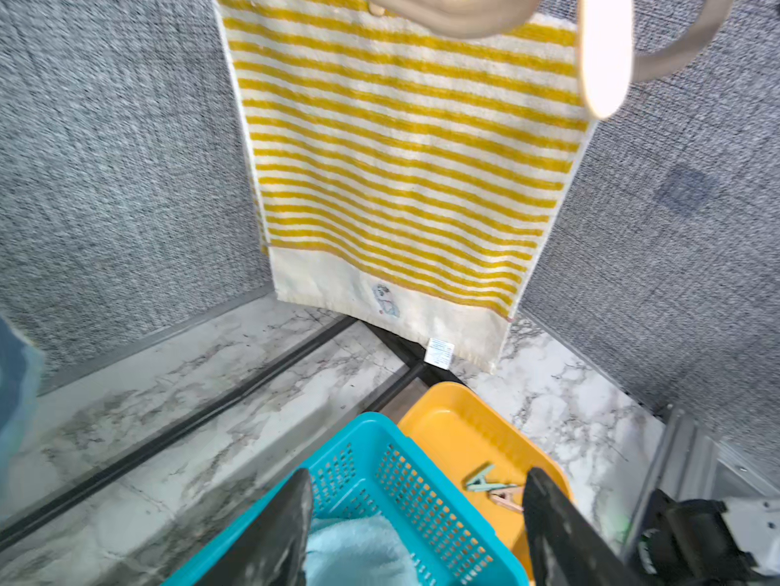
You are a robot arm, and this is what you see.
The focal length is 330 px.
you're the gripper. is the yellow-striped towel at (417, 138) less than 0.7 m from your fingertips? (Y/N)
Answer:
Y
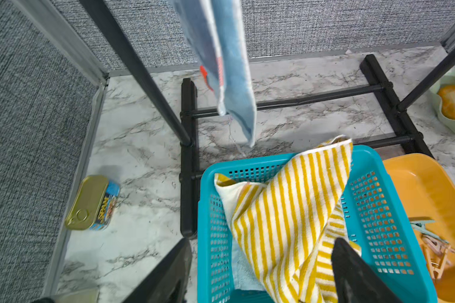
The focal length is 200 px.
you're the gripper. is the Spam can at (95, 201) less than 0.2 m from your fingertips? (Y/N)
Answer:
N
